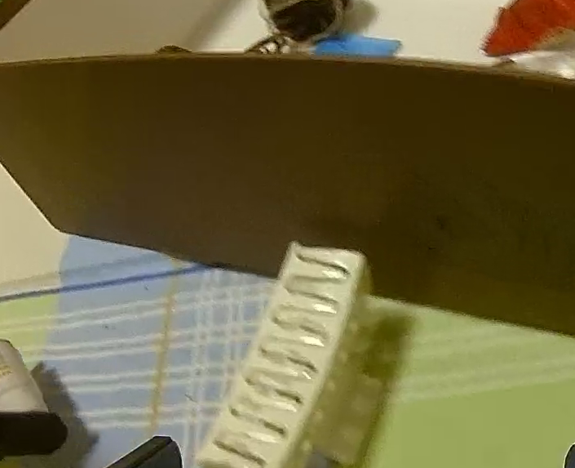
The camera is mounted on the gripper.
Which is the more distant of the point at <355, 355> and the point at <12, 171>? -> The point at <12, 171>.
Depth of the point at <305, 254> from the viewer? Measure in millimetres. A rough figure will do. -> Approximately 206 mm.
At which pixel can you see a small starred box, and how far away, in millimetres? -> I don't see the small starred box anywhere in the frame.
Can the camera see the brown box right now? -> Yes.
